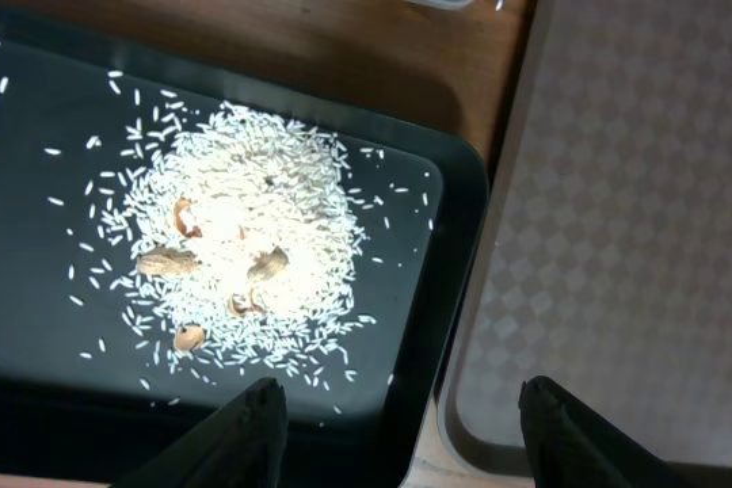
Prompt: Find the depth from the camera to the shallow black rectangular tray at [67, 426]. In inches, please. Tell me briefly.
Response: Its depth is about 8.4 inches.

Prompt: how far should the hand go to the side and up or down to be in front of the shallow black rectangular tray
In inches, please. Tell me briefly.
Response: Shift 6.4 inches to the left and 4.0 inches down.

